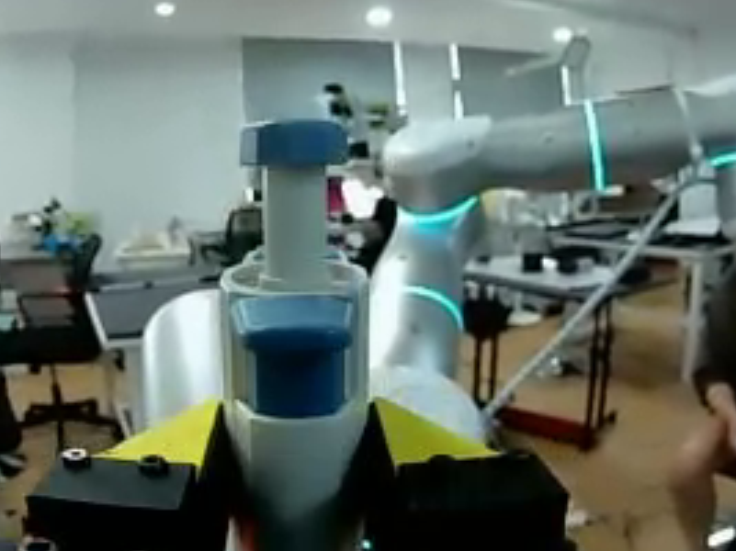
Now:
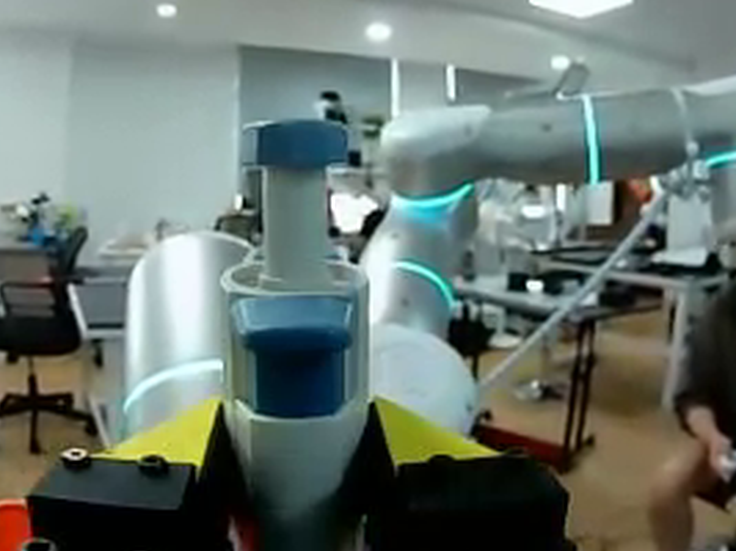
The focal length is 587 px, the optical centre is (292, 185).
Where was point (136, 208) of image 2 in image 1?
[148, 208]
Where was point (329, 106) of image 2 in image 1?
[333, 98]
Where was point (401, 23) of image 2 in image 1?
[401, 7]
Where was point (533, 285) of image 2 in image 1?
[548, 263]
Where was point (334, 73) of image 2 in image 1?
[338, 58]
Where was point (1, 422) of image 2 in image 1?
[28, 434]
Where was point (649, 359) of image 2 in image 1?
[667, 331]
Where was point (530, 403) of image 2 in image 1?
[551, 380]
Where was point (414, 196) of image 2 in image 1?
[420, 212]
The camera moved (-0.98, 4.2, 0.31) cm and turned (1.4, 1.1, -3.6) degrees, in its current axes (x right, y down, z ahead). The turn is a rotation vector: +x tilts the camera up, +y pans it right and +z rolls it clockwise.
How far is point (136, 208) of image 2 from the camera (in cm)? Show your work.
Same point in image 1: (148, 208)
Lens distortion: small
Without the rotation = (148, 208) rotated by (-1.4, -1.1, 3.6) degrees = (134, 213)
Disparity in y = 213 − 208 = 5 px, too small to triangulate
Depth ≈ 509.7 cm
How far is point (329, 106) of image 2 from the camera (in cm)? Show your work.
Same point in image 1: (333, 98)
Lens distortion: small
Without the rotation = (333, 98) rotated by (-1.4, -1.1, 3.6) degrees = (326, 115)
Disparity in y = 115 − 106 = 9 px, too small to triangulate
Depth ≈ 243.9 cm
